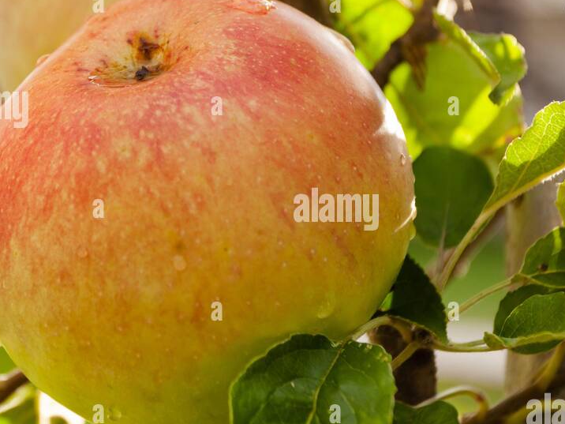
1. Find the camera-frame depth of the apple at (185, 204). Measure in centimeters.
24.9
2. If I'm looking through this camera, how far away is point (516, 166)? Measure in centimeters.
28.3
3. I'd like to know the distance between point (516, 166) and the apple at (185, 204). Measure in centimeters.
7.0
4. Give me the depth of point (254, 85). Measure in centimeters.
25.9
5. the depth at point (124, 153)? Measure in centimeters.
25.2
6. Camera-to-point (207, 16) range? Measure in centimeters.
27.7
